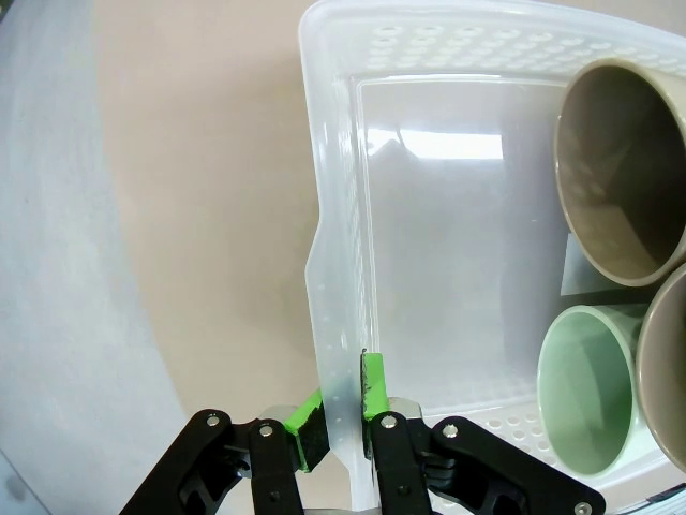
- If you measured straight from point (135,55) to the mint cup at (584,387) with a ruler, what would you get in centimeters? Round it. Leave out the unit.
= 32
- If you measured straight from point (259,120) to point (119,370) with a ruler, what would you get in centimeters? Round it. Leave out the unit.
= 41
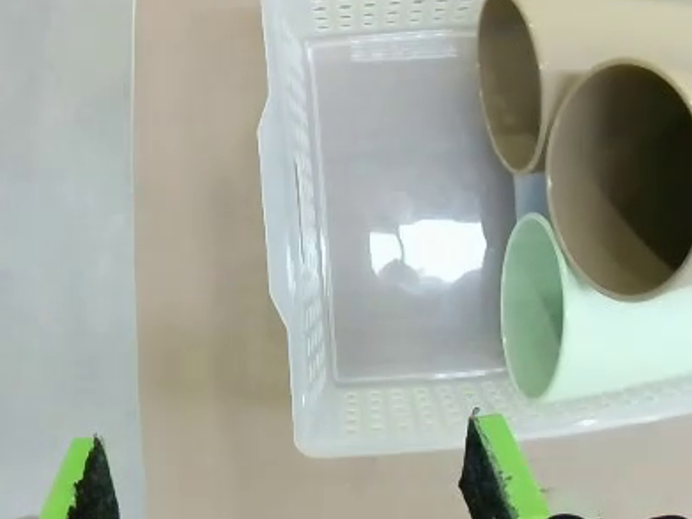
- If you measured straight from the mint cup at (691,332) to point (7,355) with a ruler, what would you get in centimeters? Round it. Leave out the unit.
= 127
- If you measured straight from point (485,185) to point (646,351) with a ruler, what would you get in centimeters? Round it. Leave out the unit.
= 12
